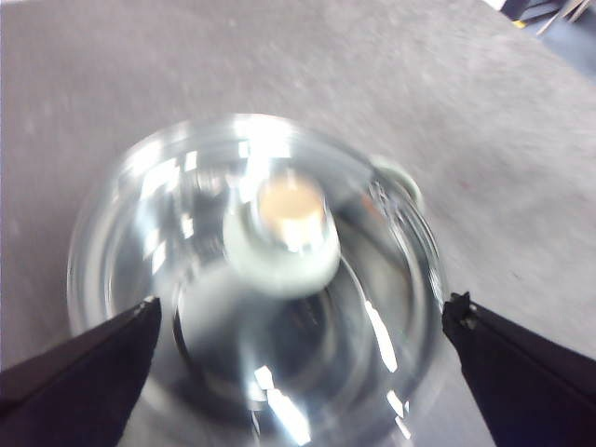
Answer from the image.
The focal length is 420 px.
[request] Can you measure the spot at (446, 224) to the round green knob @ (284, 234), in cm? Return JSON.
[reply] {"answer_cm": 34.8}
[request] Can you measure the spot at (45, 426) to the spot at (135, 243), in cm? Return JSON.
[reply] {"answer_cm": 21.6}
[request] Can you measure the spot at (426, 25) to the spot at (327, 131), in cm? Return JSON.
[reply] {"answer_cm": 37.7}
[request] Can you measure the spot at (86, 67) to the spot at (386, 230), in cm? Return JSON.
[reply] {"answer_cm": 43.3}
[request] The round green knob @ (284, 234) — depth, in cm? Return JSON.
[reply] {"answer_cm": 22.4}
[request] The spot at (446, 224) is further than the spot at (386, 230) by how much, in cm? Return JSON.
[reply] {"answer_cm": 19.3}
[request] Which one is closer up, the spot at (327, 131) or the spot at (426, 25)? Return JSON.
[reply] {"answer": "spot at (327, 131)"}
